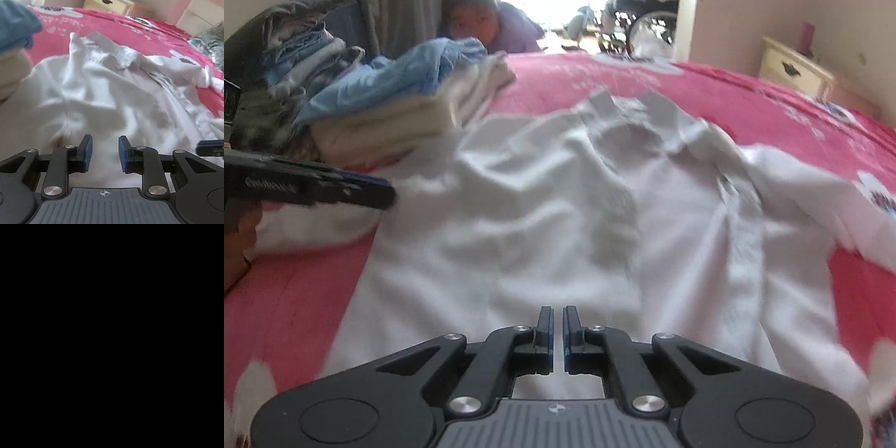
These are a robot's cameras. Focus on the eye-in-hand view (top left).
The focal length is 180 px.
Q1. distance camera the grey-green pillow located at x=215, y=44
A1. About 95.4 centimetres.

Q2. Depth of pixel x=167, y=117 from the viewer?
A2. About 32.2 centimetres.

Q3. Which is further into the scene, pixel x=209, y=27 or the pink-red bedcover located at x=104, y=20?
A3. Pixel x=209, y=27.

